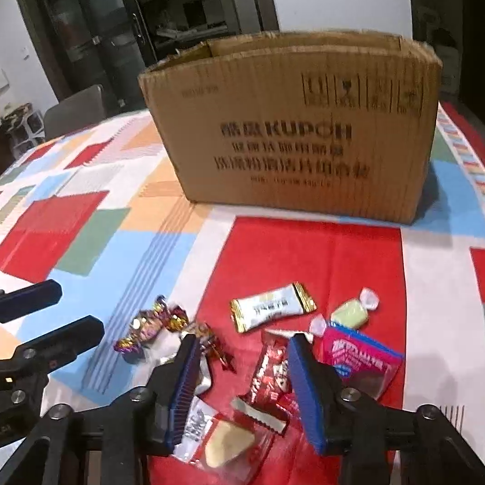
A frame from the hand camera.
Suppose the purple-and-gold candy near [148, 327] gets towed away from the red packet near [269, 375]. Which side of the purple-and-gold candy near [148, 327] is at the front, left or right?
left
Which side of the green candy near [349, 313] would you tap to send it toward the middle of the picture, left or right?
right
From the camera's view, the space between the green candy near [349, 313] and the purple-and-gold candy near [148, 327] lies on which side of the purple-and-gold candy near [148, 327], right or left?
right
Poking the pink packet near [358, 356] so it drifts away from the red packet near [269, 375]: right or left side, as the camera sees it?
left
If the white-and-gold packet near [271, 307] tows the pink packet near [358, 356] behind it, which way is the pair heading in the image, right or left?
left
